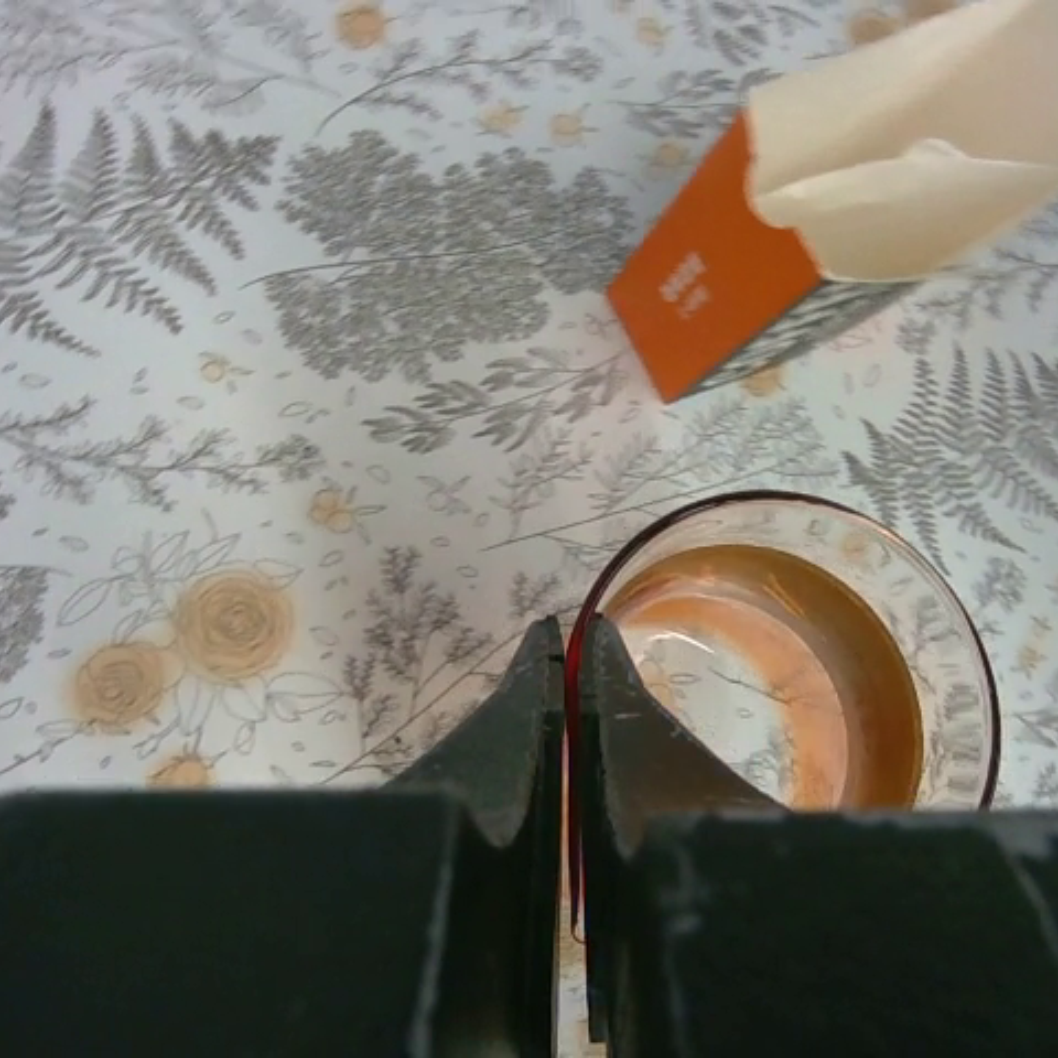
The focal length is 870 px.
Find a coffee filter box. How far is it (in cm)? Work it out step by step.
Position in the image: (865, 170)
Edge pixels: (802, 74), (913, 282)
Size in the image = √((913 - 802)² + (282 - 74)²) = 236 px
True size ≈ 6.7 cm
Depth = focal length × true size / size in the image = 870 × 6.7 / 236 = 24.7 cm
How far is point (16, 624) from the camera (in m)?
0.284
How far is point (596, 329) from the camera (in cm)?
35.7
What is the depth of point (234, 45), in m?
0.340
